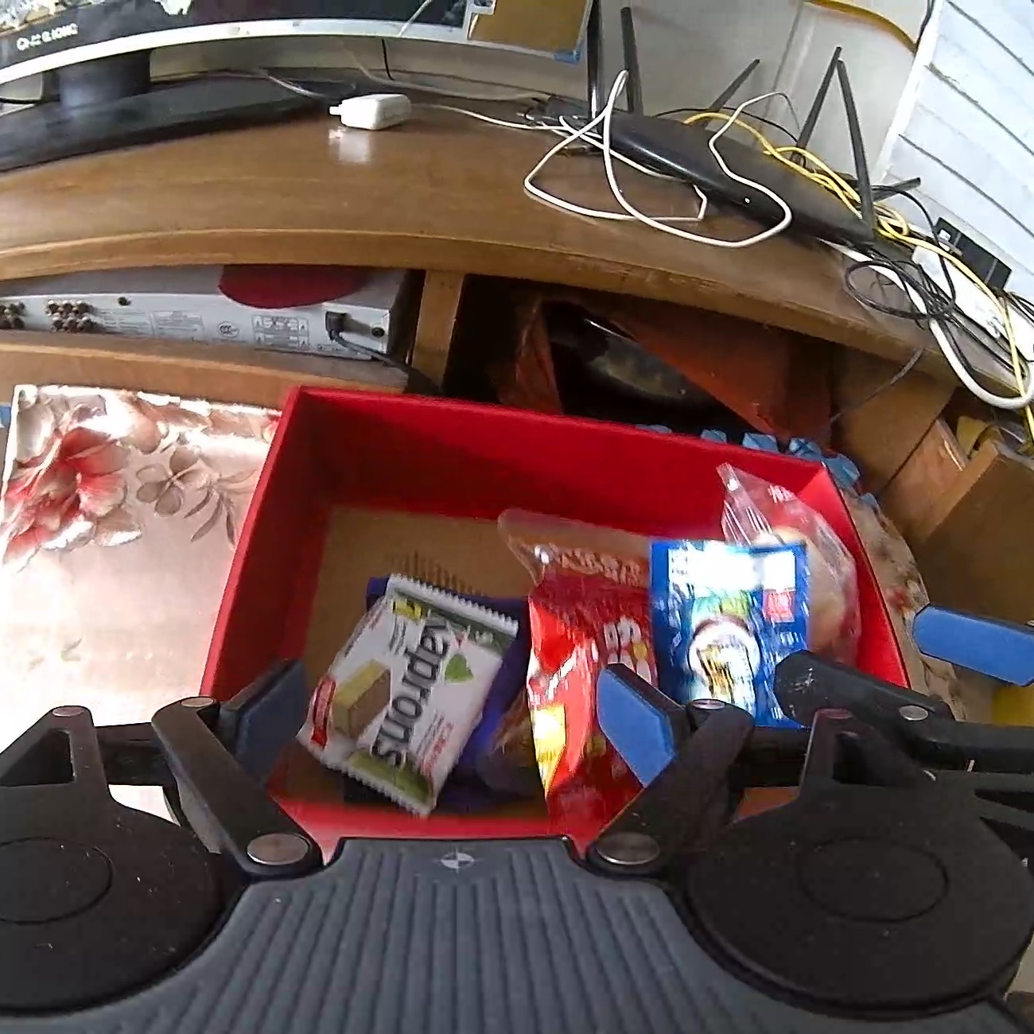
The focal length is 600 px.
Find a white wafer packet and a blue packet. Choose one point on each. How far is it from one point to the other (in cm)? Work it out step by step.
White wafer packet: at (411, 693), depth ≈ 21.6 cm
Blue packet: at (721, 629), depth ≈ 21.4 cm
Offset across the image ≈ 12.2 cm
Depth offset = 21.6 − 21.4 = 0.2 cm
Total distance = √(offset across the image² + depth offset²) = √(12.2² + 0.2²) = 12.2 cm
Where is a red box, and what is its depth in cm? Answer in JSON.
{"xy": [427, 462], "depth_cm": 28.6}
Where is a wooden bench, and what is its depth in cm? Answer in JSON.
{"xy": [316, 200], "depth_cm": 26.3}
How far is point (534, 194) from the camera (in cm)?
30.2
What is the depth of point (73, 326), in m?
0.32
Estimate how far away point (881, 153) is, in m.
0.45
